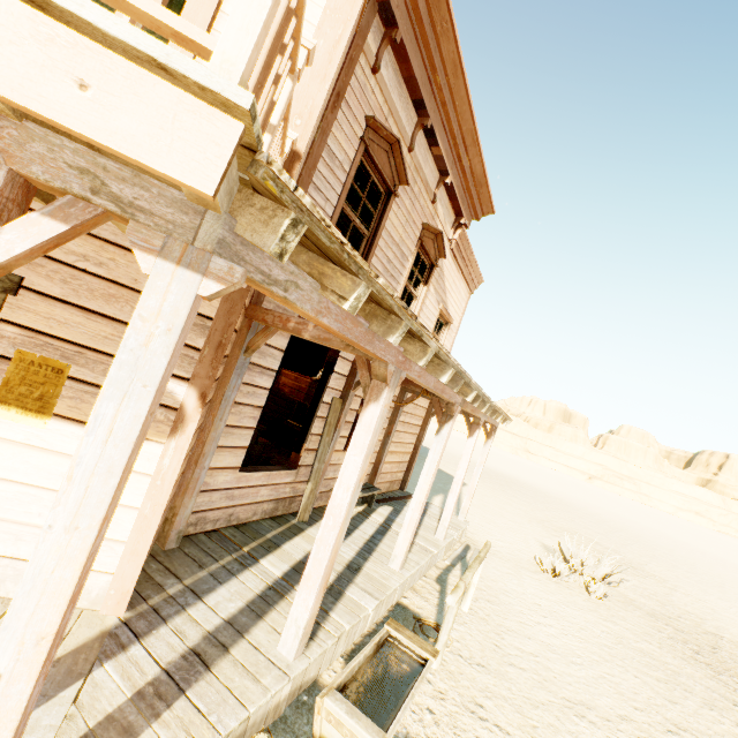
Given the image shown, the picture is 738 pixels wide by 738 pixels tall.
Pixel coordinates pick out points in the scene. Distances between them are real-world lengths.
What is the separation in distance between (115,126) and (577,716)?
664cm

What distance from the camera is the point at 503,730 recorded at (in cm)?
376

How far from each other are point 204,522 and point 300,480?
1.79 m

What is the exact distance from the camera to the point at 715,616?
1113cm

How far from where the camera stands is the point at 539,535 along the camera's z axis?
1331 cm

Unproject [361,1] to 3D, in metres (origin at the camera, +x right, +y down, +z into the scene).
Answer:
(-0.07, -3.19, 3.20)

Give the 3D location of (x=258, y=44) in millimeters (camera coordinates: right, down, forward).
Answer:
(-356, -1048, 1191)

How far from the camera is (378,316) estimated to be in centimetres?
262

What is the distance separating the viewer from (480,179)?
307 inches

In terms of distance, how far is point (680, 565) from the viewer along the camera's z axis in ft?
59.8

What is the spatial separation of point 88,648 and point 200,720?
0.94m

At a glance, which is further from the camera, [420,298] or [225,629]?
[420,298]

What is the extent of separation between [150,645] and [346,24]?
524 cm

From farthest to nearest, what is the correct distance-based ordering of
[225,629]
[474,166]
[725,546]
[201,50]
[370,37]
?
[725,546] → [474,166] → [370,37] → [225,629] → [201,50]

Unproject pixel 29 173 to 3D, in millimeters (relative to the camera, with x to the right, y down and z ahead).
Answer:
(-1176, -677, 1277)

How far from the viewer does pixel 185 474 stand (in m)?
4.03

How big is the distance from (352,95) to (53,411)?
470 centimetres

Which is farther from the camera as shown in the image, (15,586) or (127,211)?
(15,586)

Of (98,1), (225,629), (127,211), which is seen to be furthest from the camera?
(98,1)

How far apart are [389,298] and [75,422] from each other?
253 cm

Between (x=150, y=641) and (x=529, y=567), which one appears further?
(x=529, y=567)

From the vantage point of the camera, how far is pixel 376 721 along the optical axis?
3.18 metres

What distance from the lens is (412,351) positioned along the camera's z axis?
10.6 ft
